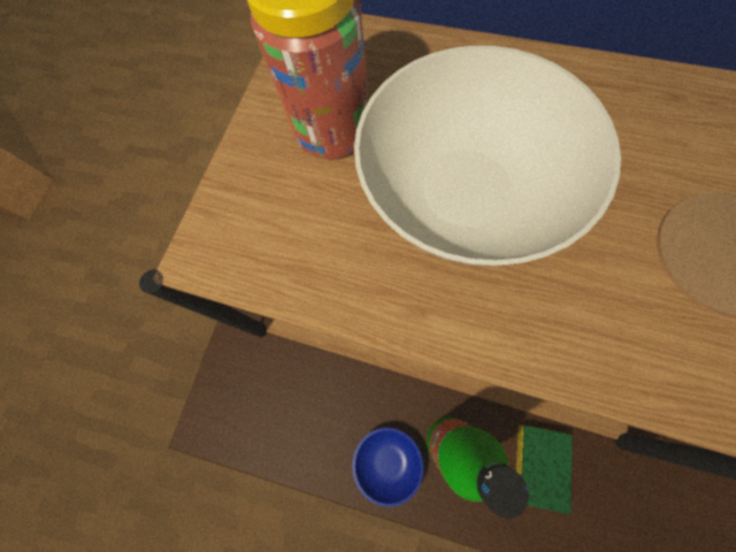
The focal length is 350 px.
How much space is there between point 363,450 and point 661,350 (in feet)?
1.100

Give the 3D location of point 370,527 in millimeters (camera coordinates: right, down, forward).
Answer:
(9, 764, 1073)

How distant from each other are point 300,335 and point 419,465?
0.226 meters

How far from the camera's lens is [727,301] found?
9.50 inches

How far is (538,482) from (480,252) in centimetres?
32.8

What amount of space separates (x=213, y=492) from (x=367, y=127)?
4.227 ft

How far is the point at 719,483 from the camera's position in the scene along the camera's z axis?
1.377 feet

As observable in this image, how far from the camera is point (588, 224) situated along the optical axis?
209 mm

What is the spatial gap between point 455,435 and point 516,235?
0.192 metres

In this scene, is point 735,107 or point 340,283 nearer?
point 340,283

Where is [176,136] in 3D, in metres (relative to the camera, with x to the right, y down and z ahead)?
(-0.855, -0.624, 1.576)

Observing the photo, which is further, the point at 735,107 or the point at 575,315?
the point at 735,107

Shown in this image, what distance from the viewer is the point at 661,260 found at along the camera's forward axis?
256mm

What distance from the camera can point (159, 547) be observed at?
1.093 m

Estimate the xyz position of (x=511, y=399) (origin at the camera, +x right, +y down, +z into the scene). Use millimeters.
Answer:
(185, 160, 457)

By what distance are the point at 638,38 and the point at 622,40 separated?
18 mm

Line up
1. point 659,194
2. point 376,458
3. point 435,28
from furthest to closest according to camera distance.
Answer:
point 376,458
point 435,28
point 659,194

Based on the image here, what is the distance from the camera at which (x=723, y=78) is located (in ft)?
0.988

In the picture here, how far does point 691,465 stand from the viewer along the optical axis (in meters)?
0.329

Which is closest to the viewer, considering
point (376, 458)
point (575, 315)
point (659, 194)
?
point (575, 315)

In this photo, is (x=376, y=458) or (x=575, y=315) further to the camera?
(x=376, y=458)

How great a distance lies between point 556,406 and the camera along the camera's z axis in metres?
0.451

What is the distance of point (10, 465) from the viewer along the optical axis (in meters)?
1.196
